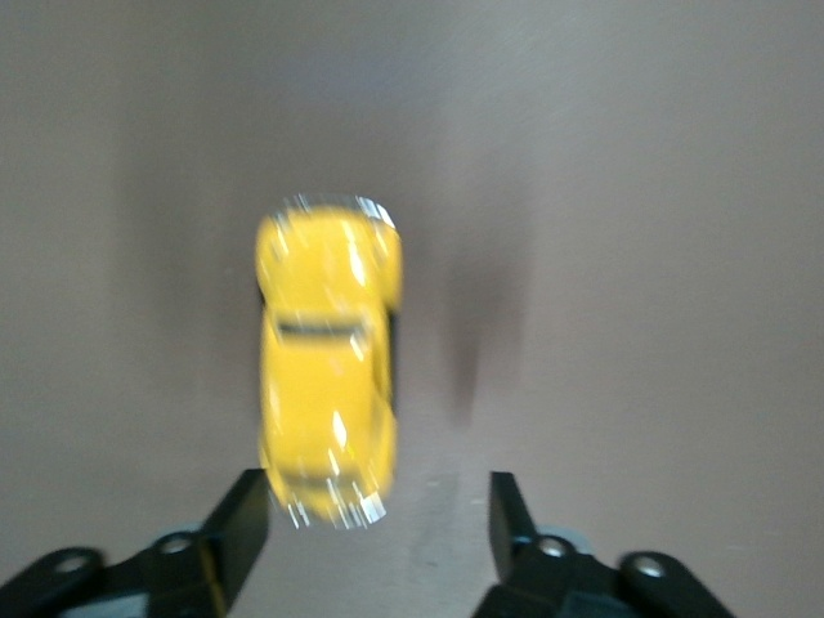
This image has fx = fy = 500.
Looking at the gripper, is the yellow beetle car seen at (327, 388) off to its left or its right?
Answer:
Left, judging by the image.
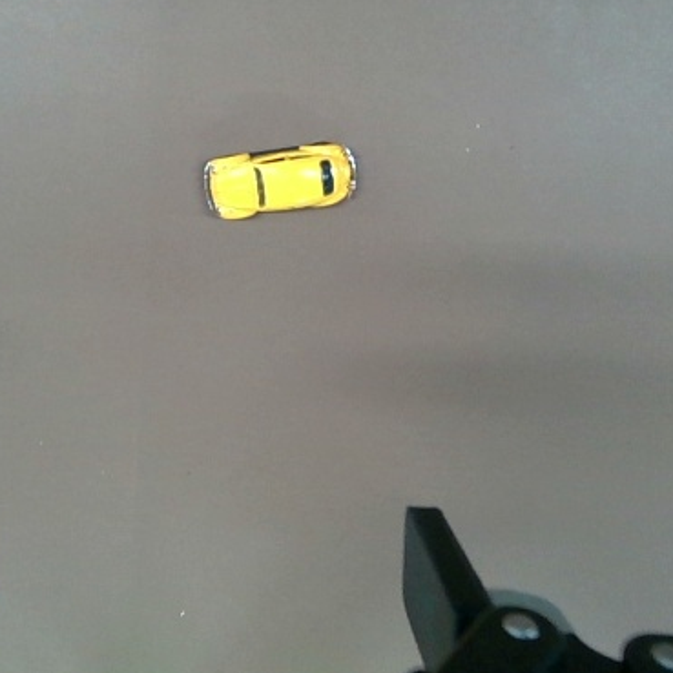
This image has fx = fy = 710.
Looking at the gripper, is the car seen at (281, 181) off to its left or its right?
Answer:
Right, judging by the image.
